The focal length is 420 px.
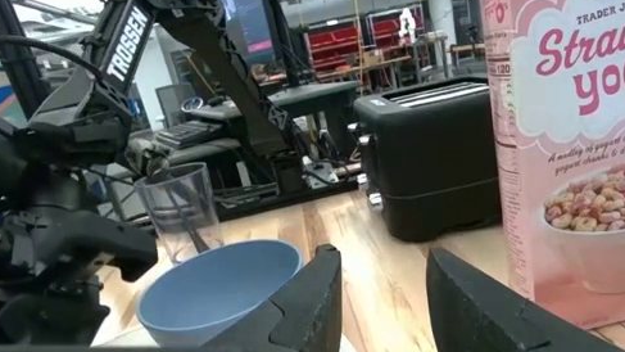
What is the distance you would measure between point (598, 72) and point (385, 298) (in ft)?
0.89

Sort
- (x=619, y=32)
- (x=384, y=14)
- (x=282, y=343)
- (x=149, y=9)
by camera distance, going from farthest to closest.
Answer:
(x=384, y=14) → (x=149, y=9) → (x=619, y=32) → (x=282, y=343)

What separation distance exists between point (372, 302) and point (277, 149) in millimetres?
359

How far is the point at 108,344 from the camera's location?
0.47 metres

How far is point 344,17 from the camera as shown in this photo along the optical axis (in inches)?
160.62

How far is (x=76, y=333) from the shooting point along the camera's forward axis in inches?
10.80

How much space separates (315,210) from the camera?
0.70 metres

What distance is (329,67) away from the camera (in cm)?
411.0

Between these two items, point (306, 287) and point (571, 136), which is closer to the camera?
point (306, 287)

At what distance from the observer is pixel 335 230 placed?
60.0cm

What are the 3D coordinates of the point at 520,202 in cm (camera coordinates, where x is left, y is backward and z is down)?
(-14.9, -28.8, 1.9)

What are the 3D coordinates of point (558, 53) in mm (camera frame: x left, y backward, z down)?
(-154, -253, -77)

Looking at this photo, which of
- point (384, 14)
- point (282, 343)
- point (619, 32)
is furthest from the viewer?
point (384, 14)

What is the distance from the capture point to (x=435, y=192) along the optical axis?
0.48m

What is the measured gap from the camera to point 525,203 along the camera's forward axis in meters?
0.29

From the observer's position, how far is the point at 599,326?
30.5 cm

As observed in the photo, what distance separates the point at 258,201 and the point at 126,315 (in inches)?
11.41

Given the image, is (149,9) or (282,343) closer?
(282,343)

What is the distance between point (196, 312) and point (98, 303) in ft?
0.48

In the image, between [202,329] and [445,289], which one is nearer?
[445,289]

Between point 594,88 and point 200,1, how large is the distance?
1.456 feet

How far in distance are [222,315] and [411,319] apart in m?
0.19

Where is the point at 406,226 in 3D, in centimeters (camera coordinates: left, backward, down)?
(-11.4, -50.0, 6.2)
